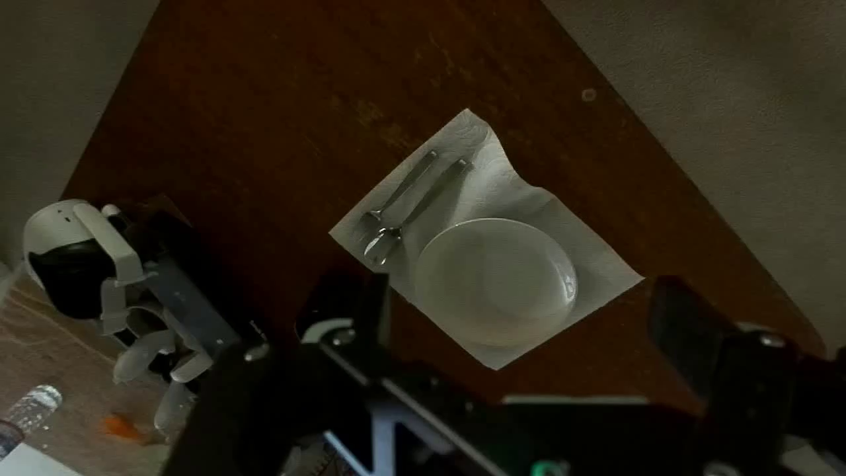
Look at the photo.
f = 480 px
More than 100 mm wide: is that true of the white plate at <494, 273>? Write 1 for yes and 0 for no.

1

